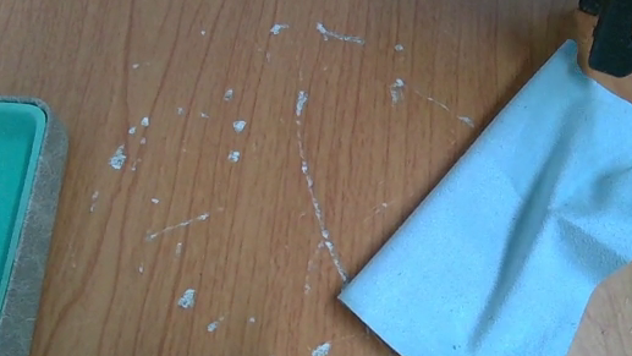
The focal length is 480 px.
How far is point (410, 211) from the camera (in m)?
0.17
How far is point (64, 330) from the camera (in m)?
0.15
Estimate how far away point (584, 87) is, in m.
0.19
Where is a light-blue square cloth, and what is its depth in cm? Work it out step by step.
Pixel: (479, 289)
Edge pixels: (452, 168), (591, 292)
Size in the image = sqrt((591 - 452)^2 + (292 - 168)^2) = 186 px
Physical size ≈ 6.4 cm
Distance = focal length * physical size / size in the image = 480 * 6.4 / 186 = 16.5 cm
